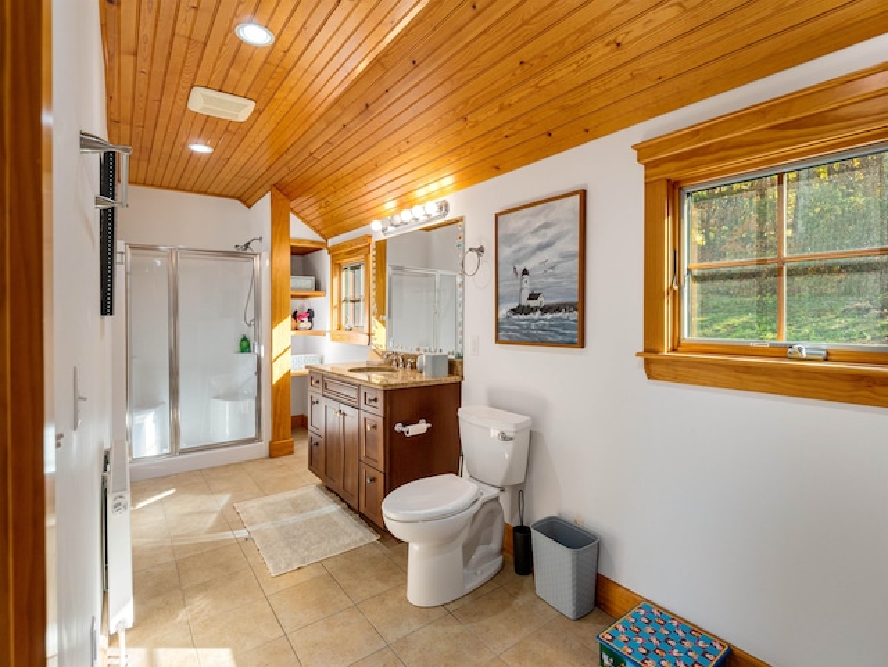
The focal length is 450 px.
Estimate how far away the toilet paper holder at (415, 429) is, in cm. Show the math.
Opposite edges: (395, 431), (432, 425)
Physical size ~ 21.5 cm
Size in pixels = sqrt((432 - 395)**2 + (431 - 425)**2) = 37 px
Depth = focal length * physical size / size in pixels = 450 * 21.5 / 37 = 261.5 cm
